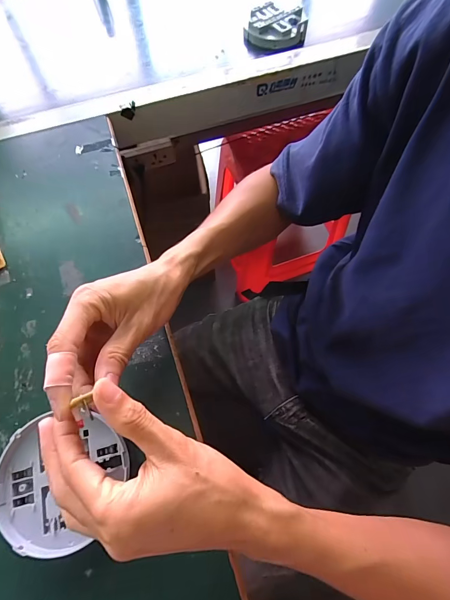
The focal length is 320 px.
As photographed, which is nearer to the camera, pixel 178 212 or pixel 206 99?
pixel 206 99

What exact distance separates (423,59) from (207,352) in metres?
0.463

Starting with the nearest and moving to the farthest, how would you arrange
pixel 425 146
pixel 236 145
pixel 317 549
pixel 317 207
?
1. pixel 317 549
2. pixel 425 146
3. pixel 317 207
4. pixel 236 145

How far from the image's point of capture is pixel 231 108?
20.45 inches

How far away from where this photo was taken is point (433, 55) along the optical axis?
7.93 inches

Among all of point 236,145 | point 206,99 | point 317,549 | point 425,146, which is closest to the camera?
point 317,549

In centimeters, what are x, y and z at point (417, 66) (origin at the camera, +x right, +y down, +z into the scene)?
(12.5, -15.2, 21.1)

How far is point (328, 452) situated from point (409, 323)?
268 mm

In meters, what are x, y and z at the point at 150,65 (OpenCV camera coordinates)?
(-0.266, -0.836, 1.127)

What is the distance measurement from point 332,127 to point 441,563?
352mm

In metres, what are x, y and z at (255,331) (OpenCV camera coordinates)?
(0.052, 0.055, 0.547)

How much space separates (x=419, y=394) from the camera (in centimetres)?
28.6

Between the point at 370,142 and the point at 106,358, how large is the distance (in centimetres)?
27.1

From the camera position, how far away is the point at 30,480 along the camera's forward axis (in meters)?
0.269

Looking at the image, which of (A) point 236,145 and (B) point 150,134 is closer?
(B) point 150,134

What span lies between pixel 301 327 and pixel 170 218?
523mm

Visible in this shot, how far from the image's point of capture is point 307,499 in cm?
45.5

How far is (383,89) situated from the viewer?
24.0cm

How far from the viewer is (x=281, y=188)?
369 millimetres

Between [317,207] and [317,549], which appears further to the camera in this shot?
[317,207]

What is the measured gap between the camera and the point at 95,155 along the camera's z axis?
0.429 meters

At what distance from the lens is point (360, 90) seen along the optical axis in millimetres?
258

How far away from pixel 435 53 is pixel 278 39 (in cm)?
42.0
